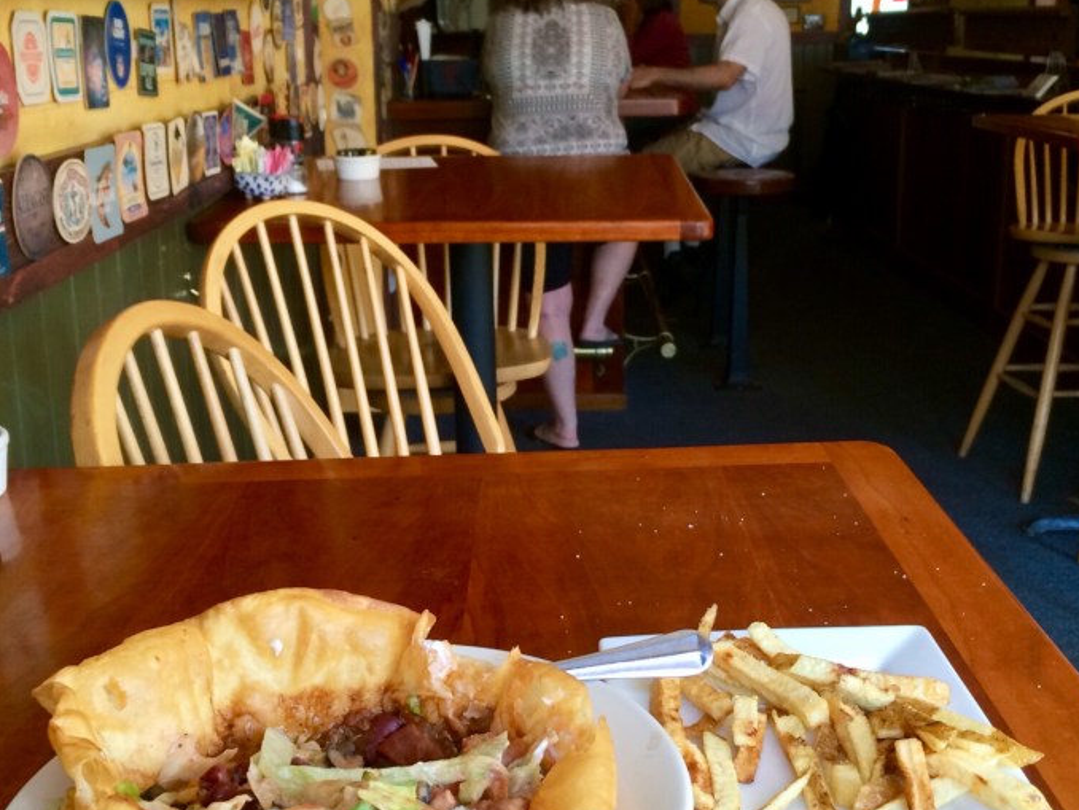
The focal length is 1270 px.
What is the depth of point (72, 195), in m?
1.716
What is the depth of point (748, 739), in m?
0.675
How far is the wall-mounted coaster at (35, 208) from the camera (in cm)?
158.1
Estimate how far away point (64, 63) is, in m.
1.700
